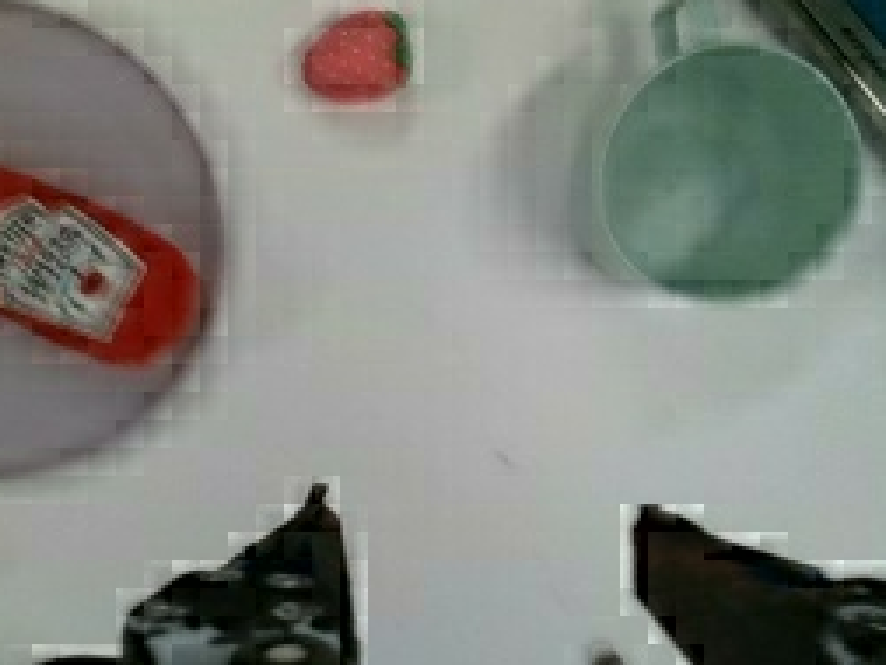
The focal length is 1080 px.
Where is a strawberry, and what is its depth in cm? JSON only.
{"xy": [355, 54], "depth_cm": 60.3}
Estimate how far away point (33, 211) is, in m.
0.587
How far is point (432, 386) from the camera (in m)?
0.630
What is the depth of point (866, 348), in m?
0.628
